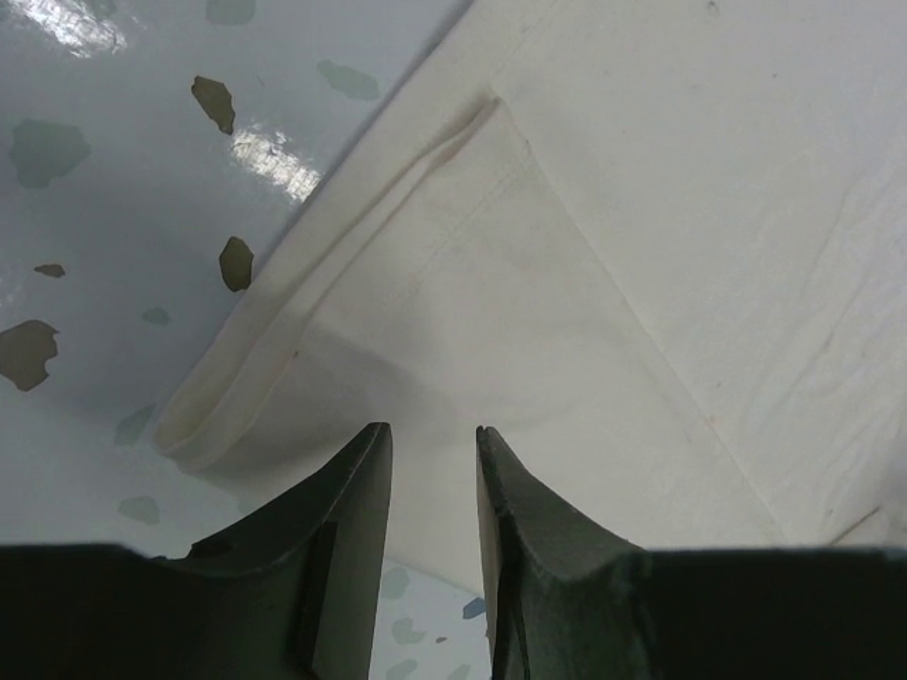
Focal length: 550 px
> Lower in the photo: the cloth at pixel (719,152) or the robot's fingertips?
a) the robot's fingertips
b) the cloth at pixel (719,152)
a
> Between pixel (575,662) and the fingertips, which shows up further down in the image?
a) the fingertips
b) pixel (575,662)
b
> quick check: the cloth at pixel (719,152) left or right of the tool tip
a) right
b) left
a
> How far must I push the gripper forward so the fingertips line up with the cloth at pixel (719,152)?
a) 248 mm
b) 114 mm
b
